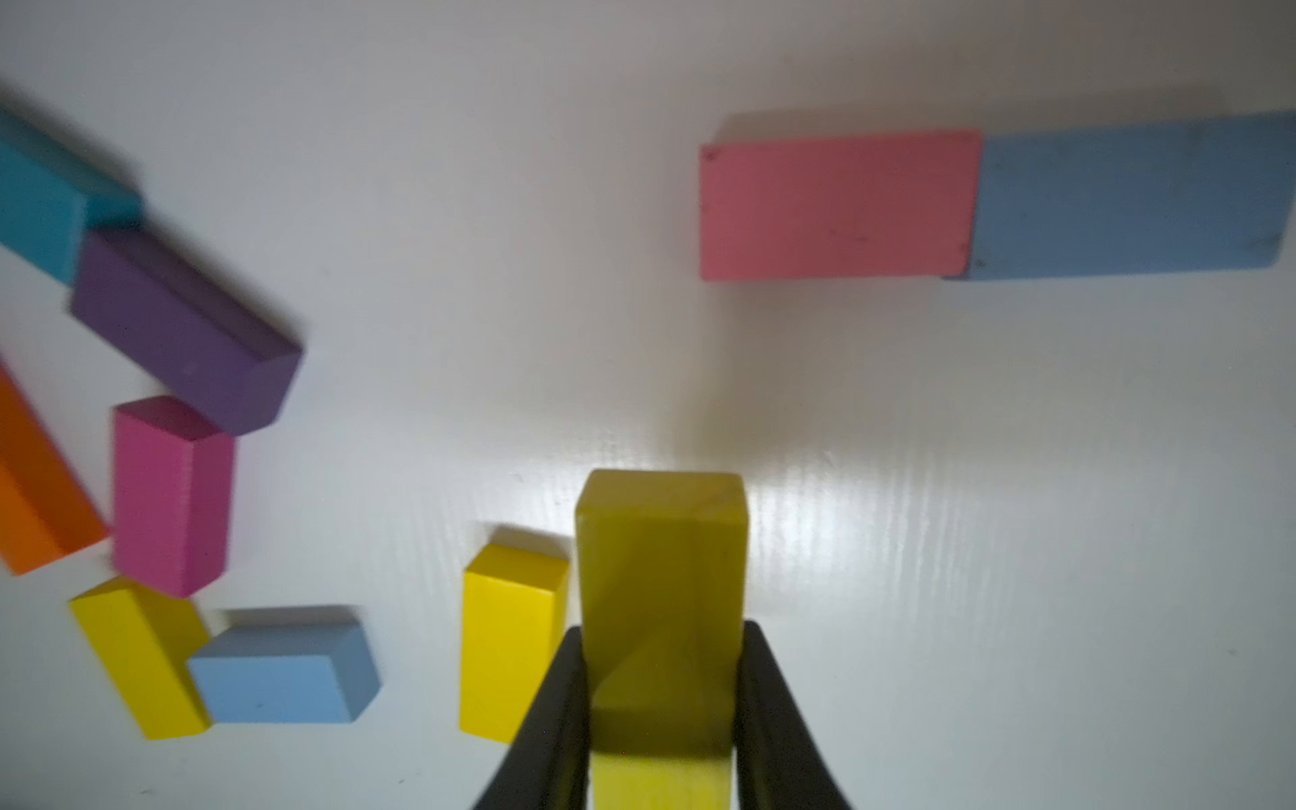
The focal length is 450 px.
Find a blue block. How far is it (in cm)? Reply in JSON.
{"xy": [1154, 198], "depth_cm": 9.9}
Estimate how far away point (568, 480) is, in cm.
14.4
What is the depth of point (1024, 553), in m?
0.132
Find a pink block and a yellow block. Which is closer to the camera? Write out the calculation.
Pink block: pixel (848, 206), depth ~ 10.6 cm
Yellow block: pixel (146, 631), depth ~ 16.3 cm
Comparison: 10.6 < 16.3
Closer to the camera: pink block
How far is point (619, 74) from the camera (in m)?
0.117
